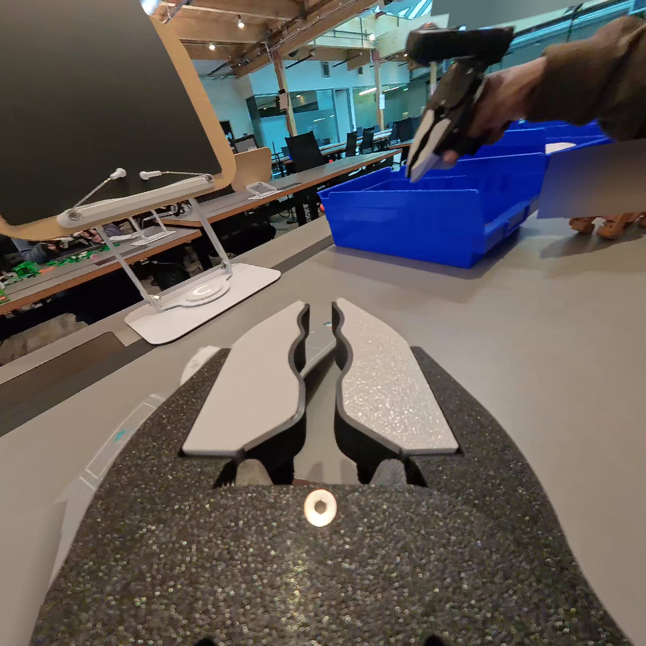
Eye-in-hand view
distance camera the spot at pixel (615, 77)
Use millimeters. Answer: Around 313 millimeters.
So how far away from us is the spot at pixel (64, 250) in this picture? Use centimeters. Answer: 166.0 centimeters.
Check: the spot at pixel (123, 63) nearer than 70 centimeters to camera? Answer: Yes.
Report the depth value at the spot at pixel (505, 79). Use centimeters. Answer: That's 34.8 centimeters.
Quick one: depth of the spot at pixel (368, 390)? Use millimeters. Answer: Close to 79 millimeters.
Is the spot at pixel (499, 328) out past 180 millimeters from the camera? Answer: Yes.
